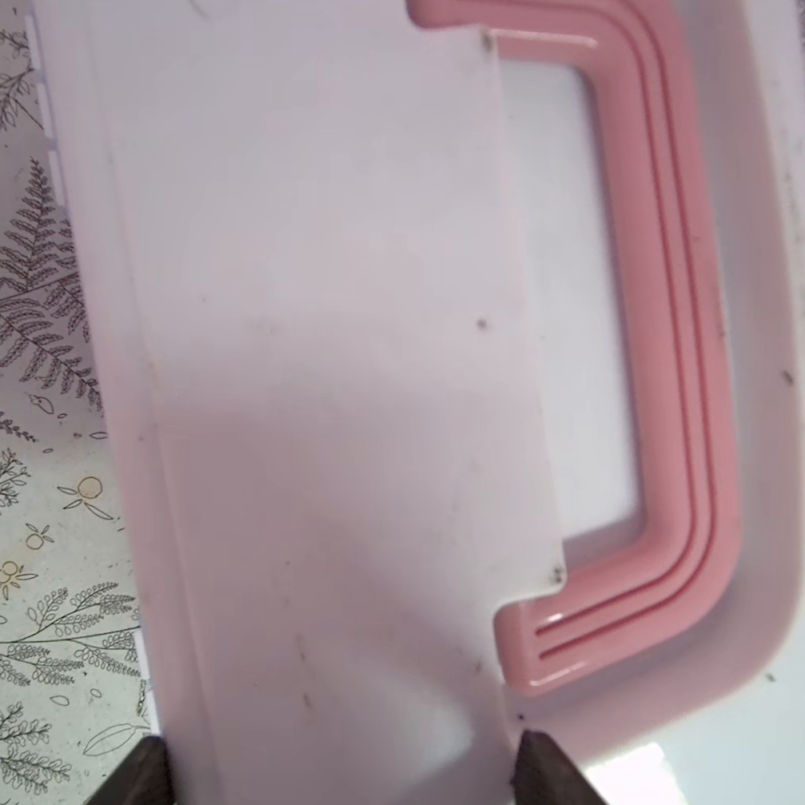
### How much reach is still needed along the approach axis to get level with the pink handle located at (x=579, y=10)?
The pink handle located at (x=579, y=10) is 5.4 cm ahead.

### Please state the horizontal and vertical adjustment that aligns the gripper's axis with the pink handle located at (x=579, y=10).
To line the gripper up with the pink handle located at (x=579, y=10) in its own frame, it should move 4.2 cm right and 11.1 cm up.

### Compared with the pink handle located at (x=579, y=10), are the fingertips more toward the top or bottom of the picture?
The fingertips are nearer the bottom of the picture than the pink handle located at (x=579, y=10).

